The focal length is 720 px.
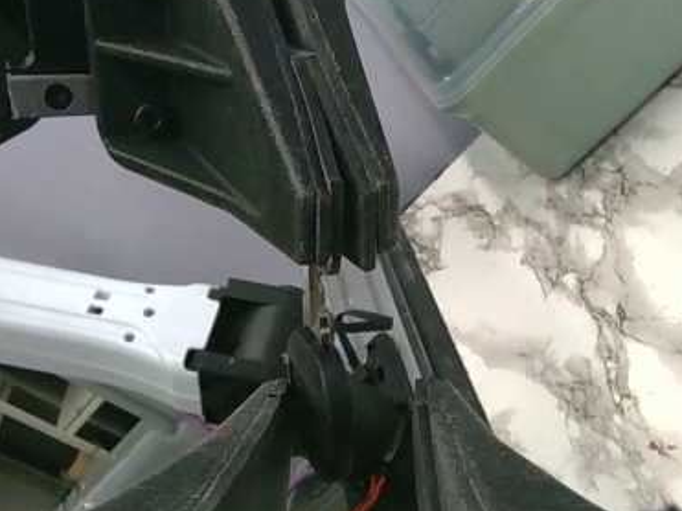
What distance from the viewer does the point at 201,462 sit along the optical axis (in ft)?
0.323

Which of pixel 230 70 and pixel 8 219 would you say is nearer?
pixel 230 70

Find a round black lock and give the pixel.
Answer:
(342, 394)

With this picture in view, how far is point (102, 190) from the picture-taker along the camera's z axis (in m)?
0.678

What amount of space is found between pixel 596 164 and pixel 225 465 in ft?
1.459

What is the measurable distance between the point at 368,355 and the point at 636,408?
24.3 cm

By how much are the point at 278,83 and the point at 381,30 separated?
36.4cm

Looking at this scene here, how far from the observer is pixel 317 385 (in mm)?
133

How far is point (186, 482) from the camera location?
9.1cm

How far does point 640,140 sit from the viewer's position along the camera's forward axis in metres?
0.467

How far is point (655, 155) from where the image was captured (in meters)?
0.448

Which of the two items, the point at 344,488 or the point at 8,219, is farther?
the point at 8,219

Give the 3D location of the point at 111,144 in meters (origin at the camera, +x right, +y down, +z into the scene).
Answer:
(-0.050, -0.024, 0.162)

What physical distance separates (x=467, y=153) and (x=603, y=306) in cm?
26.3

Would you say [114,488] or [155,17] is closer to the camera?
[155,17]

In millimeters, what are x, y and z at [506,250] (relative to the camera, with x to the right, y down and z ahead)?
(119, -3, 512)

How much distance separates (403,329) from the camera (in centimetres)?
55.5

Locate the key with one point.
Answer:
(320, 295)

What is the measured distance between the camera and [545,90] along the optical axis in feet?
1.495
